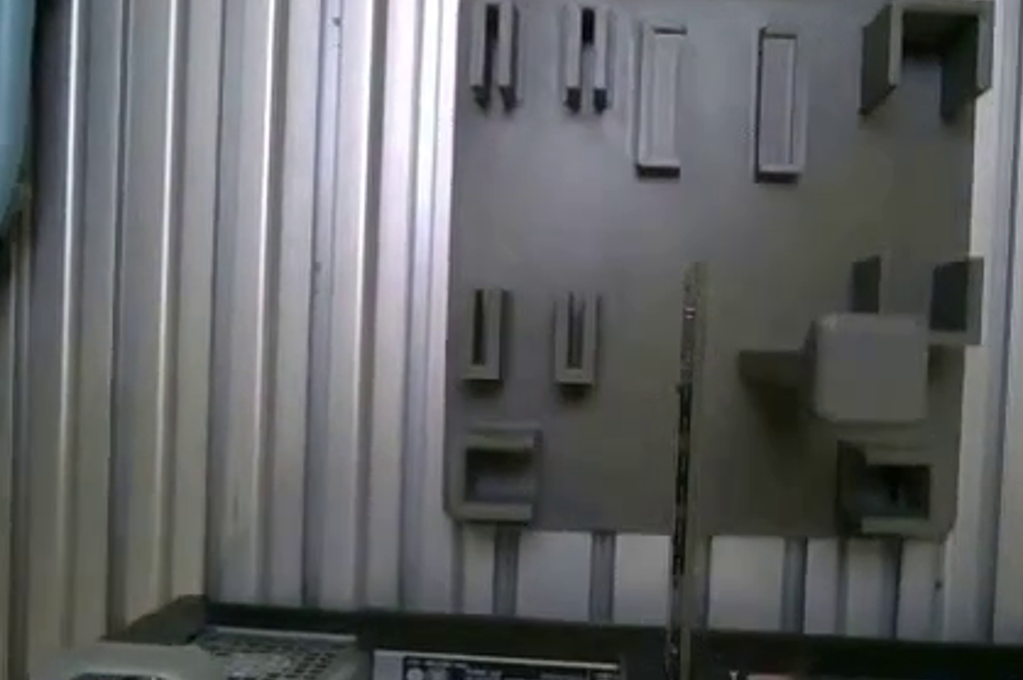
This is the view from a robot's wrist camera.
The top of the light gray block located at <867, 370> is 144 mm above the tabletop.
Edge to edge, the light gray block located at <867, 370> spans 30 mm.
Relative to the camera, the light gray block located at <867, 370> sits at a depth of 248 mm.
